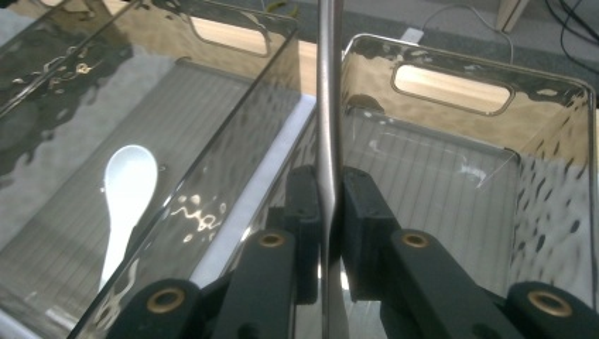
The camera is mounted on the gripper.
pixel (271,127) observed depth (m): 0.257
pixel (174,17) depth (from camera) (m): 0.290
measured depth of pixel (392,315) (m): 0.069
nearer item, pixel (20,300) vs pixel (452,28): pixel (20,300)
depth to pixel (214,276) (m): 0.218
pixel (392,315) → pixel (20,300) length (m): 0.271
